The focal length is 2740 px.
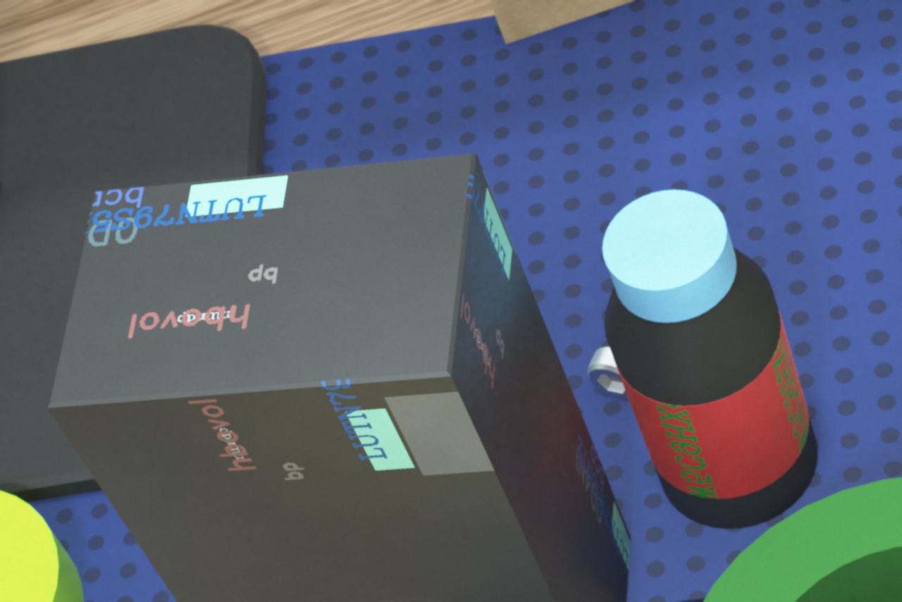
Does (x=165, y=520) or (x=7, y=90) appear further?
(x=7, y=90)

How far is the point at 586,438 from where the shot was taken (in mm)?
680

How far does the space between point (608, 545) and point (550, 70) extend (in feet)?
0.62

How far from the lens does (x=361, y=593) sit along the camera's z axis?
63.9 centimetres

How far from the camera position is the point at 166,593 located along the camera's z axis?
0.75 metres

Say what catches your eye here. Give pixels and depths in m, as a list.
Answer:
- box (332,393): 0.573 m

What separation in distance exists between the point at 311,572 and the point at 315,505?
0.096 feet

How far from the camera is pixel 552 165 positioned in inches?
31.72

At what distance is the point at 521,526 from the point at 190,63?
0.29 metres

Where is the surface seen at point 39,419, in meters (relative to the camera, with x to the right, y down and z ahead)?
(-0.118, 0.034, 0.786)

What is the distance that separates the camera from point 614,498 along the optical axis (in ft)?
2.31

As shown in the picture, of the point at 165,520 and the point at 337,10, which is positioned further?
the point at 337,10

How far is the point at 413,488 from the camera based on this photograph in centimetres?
60.0

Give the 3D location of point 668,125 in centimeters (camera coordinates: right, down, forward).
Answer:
(6.4, -5.1, 80.3)

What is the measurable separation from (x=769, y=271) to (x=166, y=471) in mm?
223

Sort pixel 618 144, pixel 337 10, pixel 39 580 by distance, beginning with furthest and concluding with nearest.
pixel 337 10, pixel 618 144, pixel 39 580

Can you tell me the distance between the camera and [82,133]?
85.1 cm

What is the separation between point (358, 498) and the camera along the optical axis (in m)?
0.60
